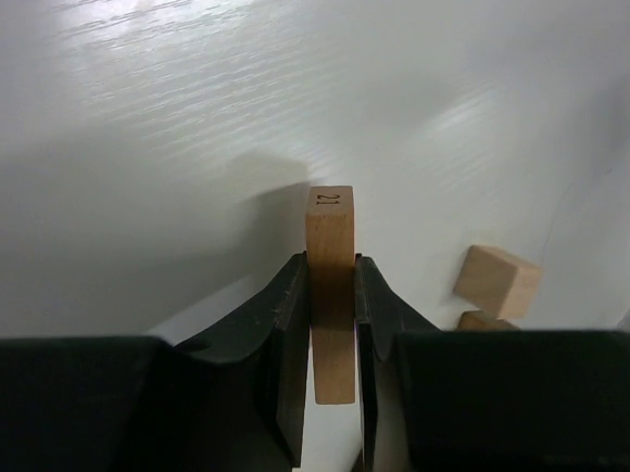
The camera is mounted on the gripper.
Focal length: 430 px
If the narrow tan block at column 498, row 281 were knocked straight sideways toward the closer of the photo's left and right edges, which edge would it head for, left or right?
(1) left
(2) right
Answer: (2) right
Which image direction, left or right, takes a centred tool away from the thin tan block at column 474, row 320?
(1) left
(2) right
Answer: (1) left
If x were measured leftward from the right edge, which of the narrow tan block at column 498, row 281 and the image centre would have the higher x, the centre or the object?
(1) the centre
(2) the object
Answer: (1) the centre
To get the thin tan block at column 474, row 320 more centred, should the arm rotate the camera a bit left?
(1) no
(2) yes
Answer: (1) no
